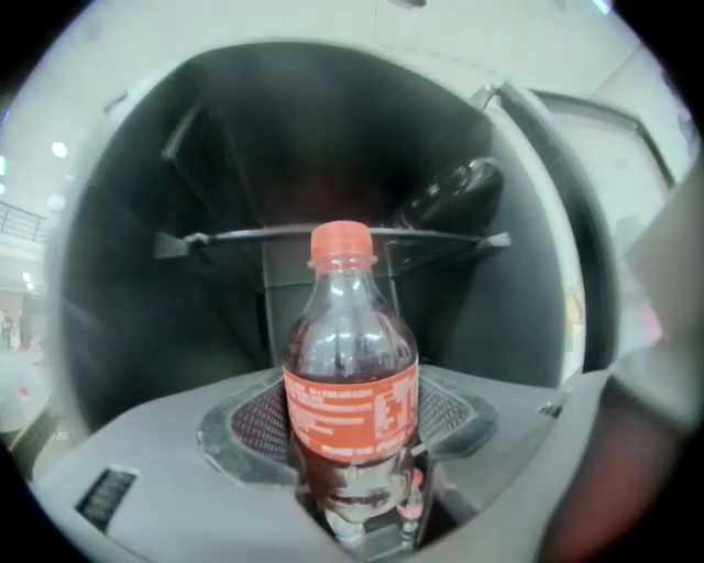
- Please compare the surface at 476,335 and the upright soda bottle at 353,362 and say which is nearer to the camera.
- The upright soda bottle at 353,362.
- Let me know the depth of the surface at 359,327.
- 8.0 cm.
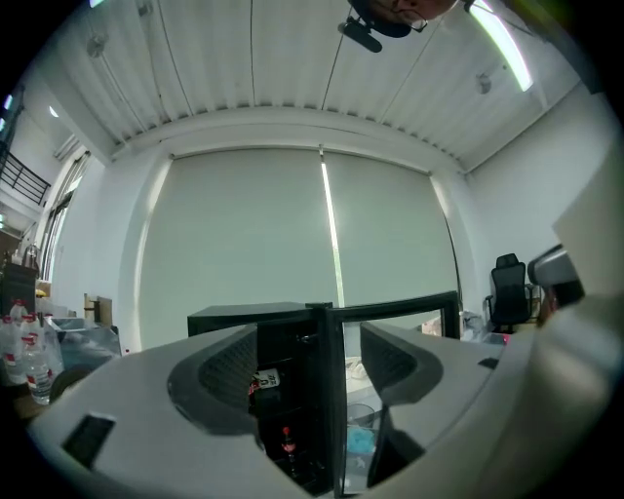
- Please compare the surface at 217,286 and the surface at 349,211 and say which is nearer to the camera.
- The surface at 217,286.
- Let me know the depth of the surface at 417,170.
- 182.5 cm.
